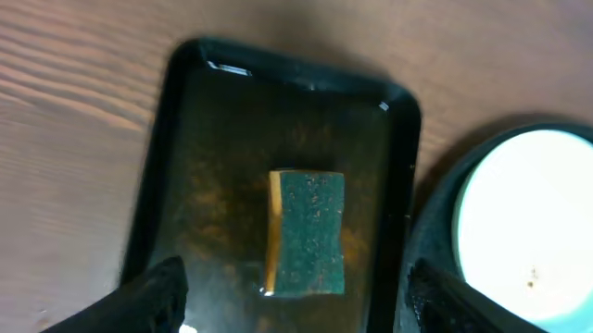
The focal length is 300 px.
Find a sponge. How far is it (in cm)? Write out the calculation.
Pixel: (306, 230)
Edges: (302, 170), (302, 296)
Apparent size = 296 − 170 = 126 px
True size ≈ 8.9 cm
Distance = focal length × true size / apparent size = 300 × 8.9 / 126 = 21.2 cm
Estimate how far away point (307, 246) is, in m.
0.214
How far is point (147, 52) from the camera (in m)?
0.233
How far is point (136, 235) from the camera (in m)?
0.191
